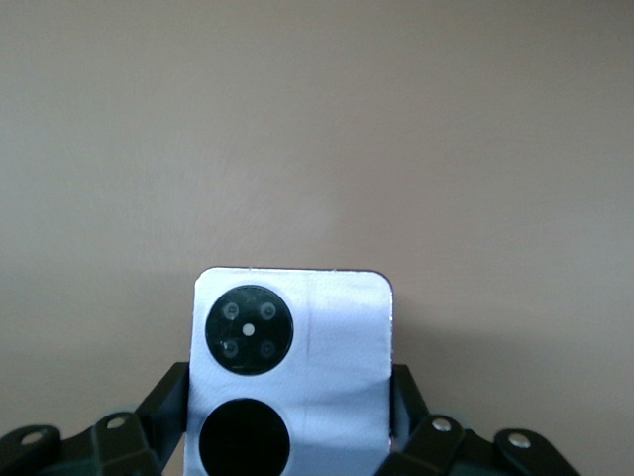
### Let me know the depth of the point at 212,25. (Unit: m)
0.229 m

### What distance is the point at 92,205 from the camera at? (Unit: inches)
8.5 in

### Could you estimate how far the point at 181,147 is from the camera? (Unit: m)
0.221 m

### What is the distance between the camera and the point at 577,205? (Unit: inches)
8.9 in

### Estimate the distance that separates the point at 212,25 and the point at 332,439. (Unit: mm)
232 mm

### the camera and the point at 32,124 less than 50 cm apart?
yes

